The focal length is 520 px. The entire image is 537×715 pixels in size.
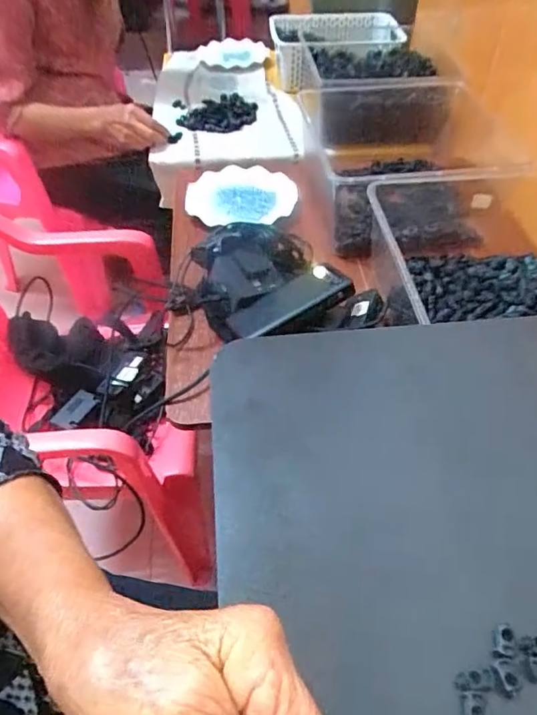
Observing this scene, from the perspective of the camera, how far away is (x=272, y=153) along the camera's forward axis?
3.704ft

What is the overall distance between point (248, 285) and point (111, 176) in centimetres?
78.8

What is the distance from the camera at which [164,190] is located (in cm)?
112.6

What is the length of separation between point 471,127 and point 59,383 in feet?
2.957

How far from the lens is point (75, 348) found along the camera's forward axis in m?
0.869

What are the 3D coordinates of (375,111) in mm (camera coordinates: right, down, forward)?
(220, -506, 1075)

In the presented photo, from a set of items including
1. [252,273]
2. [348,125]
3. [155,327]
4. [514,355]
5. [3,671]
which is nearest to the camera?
[3,671]

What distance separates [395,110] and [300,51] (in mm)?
379

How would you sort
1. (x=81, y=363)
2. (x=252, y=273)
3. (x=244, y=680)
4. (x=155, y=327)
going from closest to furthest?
(x=244, y=680), (x=252, y=273), (x=81, y=363), (x=155, y=327)

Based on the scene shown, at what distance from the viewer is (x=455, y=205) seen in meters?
0.863

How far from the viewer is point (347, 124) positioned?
3.805 ft

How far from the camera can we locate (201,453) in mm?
1079

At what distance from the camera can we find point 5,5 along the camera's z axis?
99.7cm

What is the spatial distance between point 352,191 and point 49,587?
832mm

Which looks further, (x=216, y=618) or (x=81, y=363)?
(x=81, y=363)

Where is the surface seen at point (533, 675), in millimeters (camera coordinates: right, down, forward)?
(129, 155, 254)

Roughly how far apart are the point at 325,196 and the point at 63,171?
0.741m

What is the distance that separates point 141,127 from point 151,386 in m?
0.562

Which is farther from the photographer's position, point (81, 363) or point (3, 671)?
point (81, 363)

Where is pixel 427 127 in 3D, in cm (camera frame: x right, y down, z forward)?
(31.9, -46.4, 105.1)

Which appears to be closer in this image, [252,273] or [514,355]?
[514,355]

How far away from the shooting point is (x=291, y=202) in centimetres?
87.6

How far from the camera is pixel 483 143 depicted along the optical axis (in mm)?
1035
